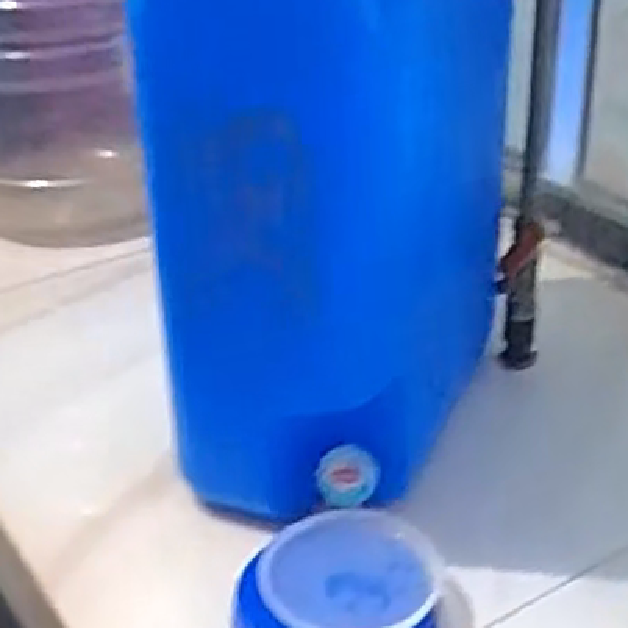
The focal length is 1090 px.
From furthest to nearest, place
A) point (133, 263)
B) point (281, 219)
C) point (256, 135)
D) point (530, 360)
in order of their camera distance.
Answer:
1. point (133, 263)
2. point (530, 360)
3. point (281, 219)
4. point (256, 135)

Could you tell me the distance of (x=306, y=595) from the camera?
65.3 centimetres

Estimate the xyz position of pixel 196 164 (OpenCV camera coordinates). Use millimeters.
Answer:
(-66, -83, 607)

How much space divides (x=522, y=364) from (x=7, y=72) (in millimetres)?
567

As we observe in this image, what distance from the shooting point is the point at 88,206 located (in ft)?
3.896

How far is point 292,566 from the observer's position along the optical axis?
671 millimetres

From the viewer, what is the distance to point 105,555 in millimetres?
847

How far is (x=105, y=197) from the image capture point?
1.184m

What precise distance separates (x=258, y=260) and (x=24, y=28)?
1.652 feet

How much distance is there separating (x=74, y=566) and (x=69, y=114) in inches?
19.26

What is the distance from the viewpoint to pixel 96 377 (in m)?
0.928

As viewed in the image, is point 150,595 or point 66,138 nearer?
point 150,595

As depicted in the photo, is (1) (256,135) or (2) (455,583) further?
(2) (455,583)

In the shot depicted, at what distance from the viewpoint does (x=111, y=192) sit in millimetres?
1183

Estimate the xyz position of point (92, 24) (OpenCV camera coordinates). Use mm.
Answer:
(-215, -282, 1061)

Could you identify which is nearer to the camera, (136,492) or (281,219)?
(281,219)

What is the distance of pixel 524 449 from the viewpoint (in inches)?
37.48

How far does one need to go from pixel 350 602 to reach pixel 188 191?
10.30 inches

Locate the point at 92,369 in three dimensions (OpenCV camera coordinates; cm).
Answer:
(-18.9, 4.7, 93.1)

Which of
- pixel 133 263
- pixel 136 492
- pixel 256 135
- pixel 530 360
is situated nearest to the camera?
pixel 256 135

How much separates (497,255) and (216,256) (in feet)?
0.917

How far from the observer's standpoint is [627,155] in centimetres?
98.6

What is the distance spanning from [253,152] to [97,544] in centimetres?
38.8
